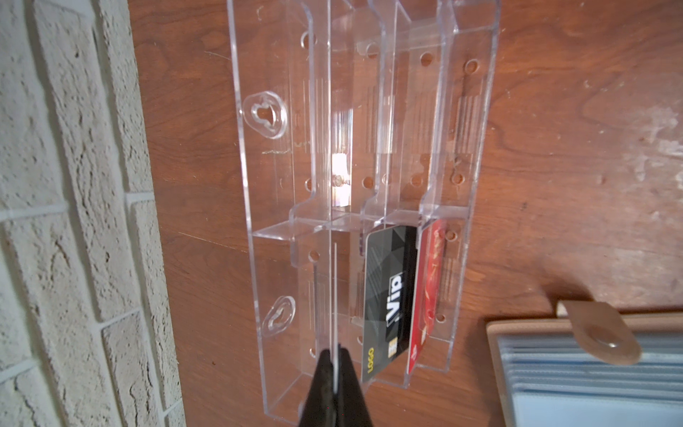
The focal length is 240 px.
The physical length of the black VIP card comes to roughly 8.0 cm.
The camera is separated from the black VIP card by 13.0 cm.
